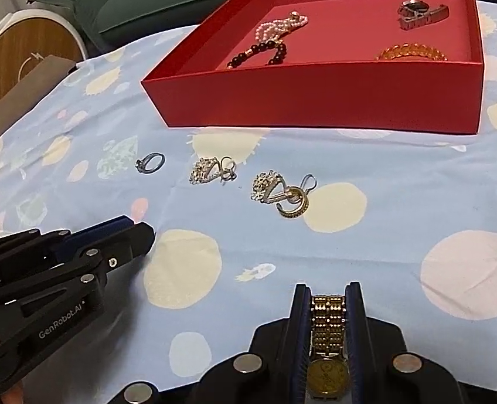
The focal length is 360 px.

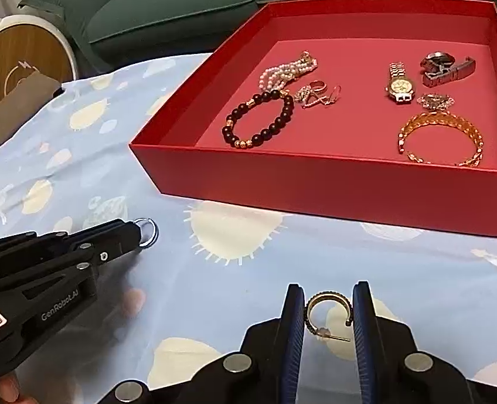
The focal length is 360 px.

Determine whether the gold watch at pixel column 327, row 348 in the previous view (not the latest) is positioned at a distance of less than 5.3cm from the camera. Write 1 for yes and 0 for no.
0

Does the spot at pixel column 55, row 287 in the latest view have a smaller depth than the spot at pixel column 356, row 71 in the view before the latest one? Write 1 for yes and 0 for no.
1

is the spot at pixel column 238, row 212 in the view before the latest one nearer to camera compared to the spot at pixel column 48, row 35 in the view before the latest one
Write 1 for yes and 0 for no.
1

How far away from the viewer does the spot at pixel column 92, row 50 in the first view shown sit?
127.3cm.

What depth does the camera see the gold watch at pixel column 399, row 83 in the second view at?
25.2cm.

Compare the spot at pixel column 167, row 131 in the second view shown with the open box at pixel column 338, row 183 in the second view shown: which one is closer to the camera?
The open box at pixel column 338, row 183 in the second view shown.

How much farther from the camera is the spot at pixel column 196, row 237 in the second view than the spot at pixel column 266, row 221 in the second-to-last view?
3.2cm.

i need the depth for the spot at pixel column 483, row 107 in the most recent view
21.9cm.

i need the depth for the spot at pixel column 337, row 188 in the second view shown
17.9cm.

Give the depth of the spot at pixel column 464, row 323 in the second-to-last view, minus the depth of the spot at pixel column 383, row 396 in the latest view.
5.5cm.

